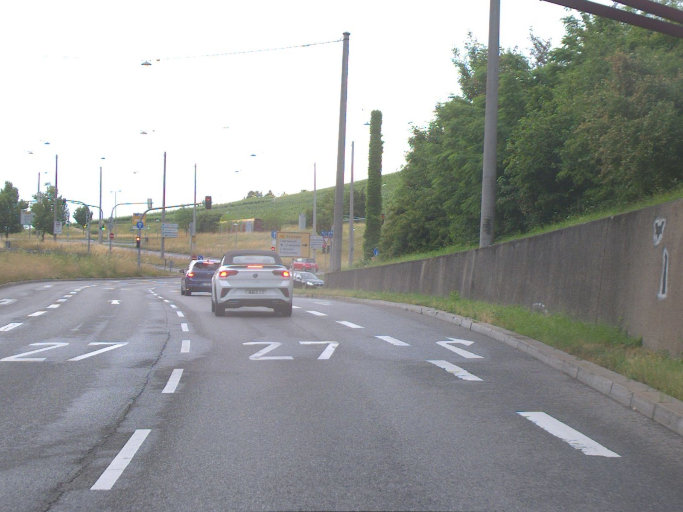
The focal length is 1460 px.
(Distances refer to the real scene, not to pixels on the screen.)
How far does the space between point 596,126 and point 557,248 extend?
2457mm

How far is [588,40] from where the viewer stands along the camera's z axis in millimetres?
39783

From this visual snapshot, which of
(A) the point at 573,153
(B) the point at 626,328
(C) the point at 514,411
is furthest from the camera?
(A) the point at 573,153

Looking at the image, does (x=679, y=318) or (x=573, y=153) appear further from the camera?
(x=573, y=153)

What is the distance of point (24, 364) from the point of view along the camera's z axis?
18.8 meters

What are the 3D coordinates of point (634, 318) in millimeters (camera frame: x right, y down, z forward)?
(4264, 911, 21264)

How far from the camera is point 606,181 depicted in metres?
32.4

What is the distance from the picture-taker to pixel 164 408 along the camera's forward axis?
44.6 feet

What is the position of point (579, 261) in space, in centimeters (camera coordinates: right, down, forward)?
(427, 10, 2622)

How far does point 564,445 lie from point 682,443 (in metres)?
1.00

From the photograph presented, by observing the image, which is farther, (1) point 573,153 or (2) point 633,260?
(1) point 573,153

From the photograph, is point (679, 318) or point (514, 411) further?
point (679, 318)

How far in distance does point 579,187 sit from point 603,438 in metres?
24.7

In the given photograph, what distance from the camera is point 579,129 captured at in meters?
33.3

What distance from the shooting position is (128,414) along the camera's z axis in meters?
13.1

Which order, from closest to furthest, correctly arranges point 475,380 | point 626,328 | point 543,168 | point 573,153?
1. point 475,380
2. point 626,328
3. point 573,153
4. point 543,168

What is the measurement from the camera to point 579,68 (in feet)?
129

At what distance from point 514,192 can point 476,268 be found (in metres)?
2.39

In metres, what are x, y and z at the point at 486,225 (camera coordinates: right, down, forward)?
(4.36, -0.89, 43.90)

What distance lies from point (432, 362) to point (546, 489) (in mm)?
9835

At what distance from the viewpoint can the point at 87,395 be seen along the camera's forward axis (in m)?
14.8

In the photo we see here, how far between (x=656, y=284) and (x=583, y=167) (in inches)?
493

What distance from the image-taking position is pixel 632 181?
32615 mm
